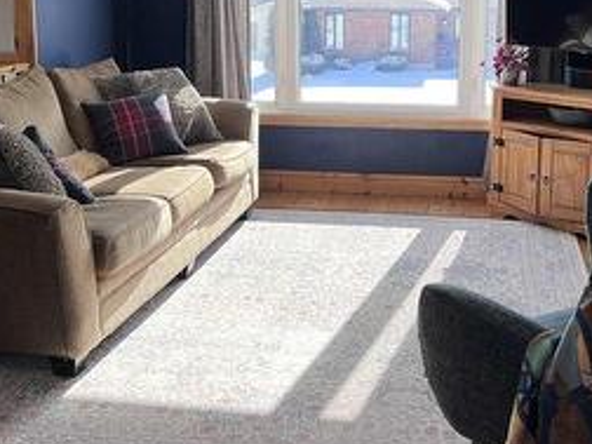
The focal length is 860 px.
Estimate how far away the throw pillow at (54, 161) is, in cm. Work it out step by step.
Edges: (24, 128), (88, 204)
True size: about 39.8 cm
Apparent size = sqrt((88 - 24)^2 + (204 - 128)^2) = 99 px
Depth = focal length * true size / apparent size = 860 * 39.8 / 99 = 345.7 cm
